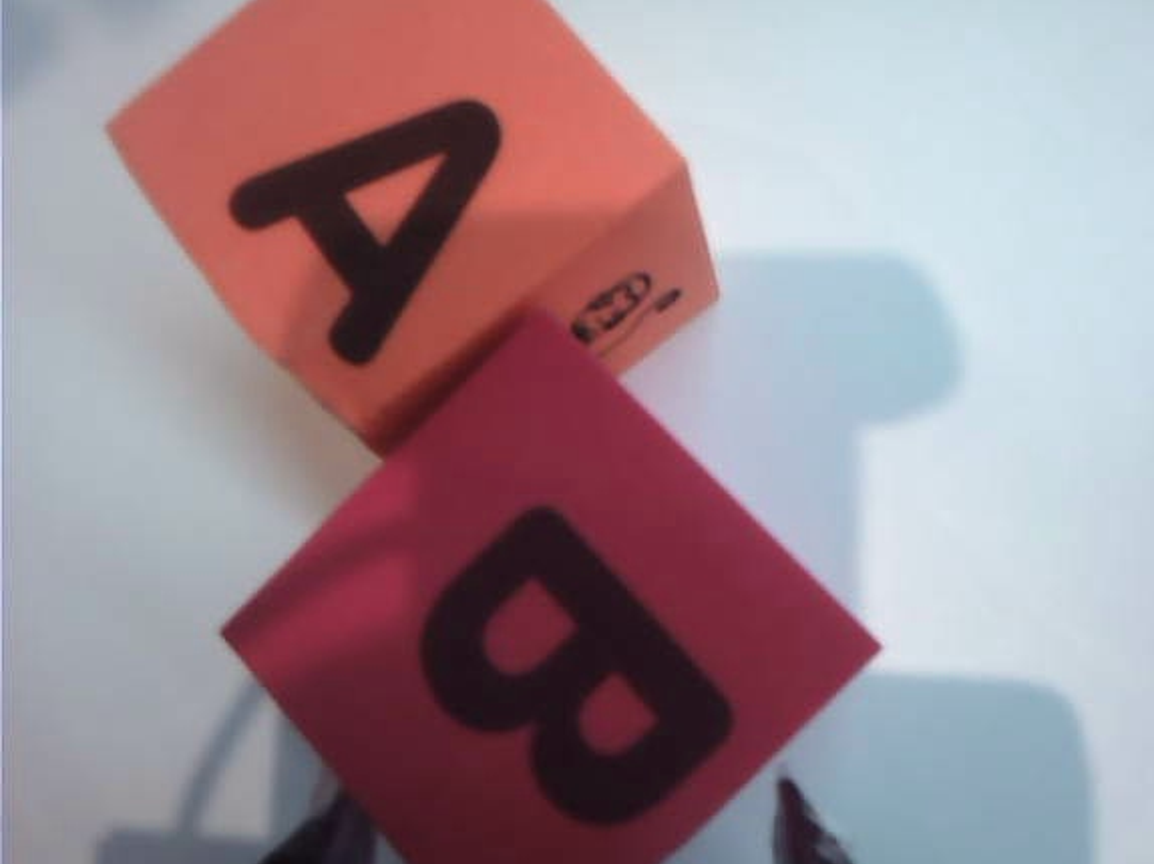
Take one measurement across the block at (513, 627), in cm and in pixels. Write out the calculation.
Physical size ≈ 5.1 cm
Edge pixels: (367, 480), (704, 820)
Size in pixels = √((704 - 367)² + (820 - 480)²) = 479 px
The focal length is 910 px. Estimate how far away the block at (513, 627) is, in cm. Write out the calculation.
Distance = focal length × physical size / size in pixels = 910 × 5.1 / 479 = 9.7 cm
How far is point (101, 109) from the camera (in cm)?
16.8
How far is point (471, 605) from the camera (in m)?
0.097
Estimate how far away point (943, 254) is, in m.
0.142
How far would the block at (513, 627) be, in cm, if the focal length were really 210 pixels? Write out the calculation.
Distance = focal length × physical size / size in pixels = 210 × 5.1 / 479 = 2.2 cm
